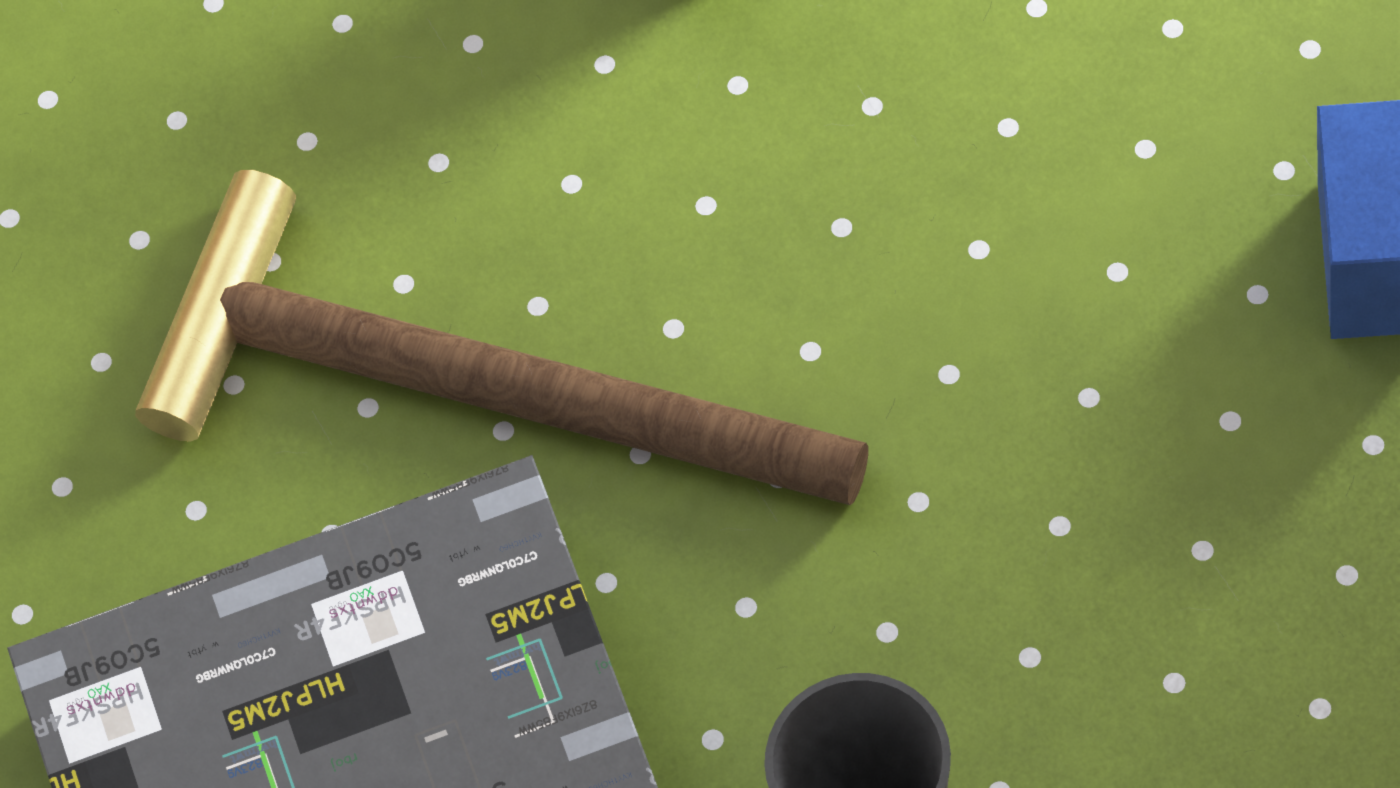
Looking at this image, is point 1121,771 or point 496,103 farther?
point 496,103

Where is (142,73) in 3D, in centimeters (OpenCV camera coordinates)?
(-22.9, -13.2, 217.6)

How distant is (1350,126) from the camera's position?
6.664 feet

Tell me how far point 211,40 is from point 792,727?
0.431 metres

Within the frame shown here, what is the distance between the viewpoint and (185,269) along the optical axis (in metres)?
2.134

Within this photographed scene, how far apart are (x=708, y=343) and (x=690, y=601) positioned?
0.365ft

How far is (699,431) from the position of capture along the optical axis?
6.725 ft

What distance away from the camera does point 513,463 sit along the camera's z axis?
2.013 metres

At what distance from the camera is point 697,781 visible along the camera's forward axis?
2.013 m

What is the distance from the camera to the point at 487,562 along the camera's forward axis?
1996 millimetres

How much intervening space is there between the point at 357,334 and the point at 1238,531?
353 mm

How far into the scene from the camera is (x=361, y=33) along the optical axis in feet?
7.130

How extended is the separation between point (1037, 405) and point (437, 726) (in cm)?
27.6

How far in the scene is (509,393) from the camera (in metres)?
2.069

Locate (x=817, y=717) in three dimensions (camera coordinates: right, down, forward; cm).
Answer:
(4.3, 11.9, 194.5)

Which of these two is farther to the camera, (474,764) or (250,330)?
(250,330)
